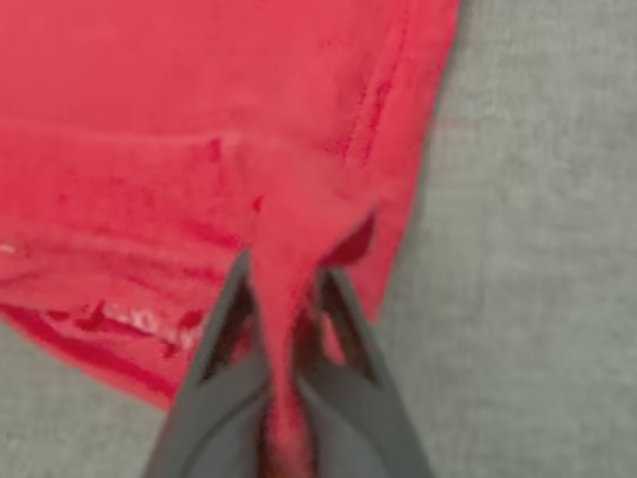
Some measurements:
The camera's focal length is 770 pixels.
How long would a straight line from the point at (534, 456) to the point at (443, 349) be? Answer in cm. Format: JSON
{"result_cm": 2.6}
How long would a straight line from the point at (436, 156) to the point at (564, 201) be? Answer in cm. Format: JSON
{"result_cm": 2.9}
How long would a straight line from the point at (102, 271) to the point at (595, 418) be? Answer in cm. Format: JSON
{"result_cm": 10.4}
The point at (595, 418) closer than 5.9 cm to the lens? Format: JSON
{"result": false}
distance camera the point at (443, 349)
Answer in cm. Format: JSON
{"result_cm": 15.2}
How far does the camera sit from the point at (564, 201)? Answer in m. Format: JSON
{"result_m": 0.160}
